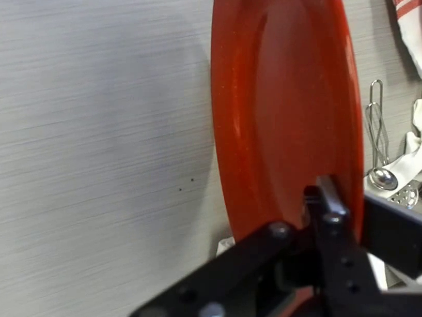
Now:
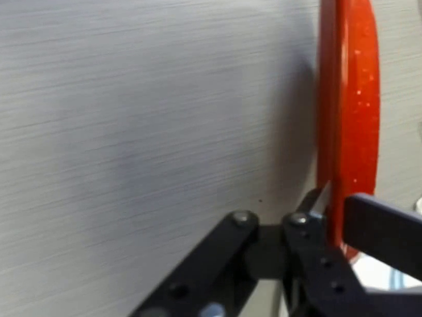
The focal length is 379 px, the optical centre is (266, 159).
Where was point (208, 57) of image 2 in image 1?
[137, 40]
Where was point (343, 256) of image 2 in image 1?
on the gripper
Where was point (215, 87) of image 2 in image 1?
[146, 69]
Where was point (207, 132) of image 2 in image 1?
[138, 113]
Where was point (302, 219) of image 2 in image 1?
on the gripper
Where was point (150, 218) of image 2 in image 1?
[82, 193]
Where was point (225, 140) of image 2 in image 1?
[157, 121]
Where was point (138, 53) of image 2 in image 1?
[64, 35]
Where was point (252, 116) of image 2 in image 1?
[185, 98]
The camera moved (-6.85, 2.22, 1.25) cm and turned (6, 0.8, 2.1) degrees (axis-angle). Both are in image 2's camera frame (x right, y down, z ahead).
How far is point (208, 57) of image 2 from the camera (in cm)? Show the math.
Same point in image 1: (137, 40)
Lens distortion: small
Corrected for the turn = (137, 40) rotated by (-6, -0.8, -2.1) degrees = (131, 87)
Disparity in x = 131 − 208 = -77 px
Pixels from centre = 131 − 266 = -135 px
Depth = (focal length × move right − pixels from centre × move ahead) ÷ disparity = (379 × (-6.85) − (-135) × 1.25) ÷ (-77) = (-2596.15 − (-168.75)) ÷ (-77) = -2427.4 ÷ (-77) = 31.5 cm
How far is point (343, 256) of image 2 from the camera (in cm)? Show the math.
Same point in image 1: it moves with the camera, so can't triangulate
Depth ≈ 10.2 cm
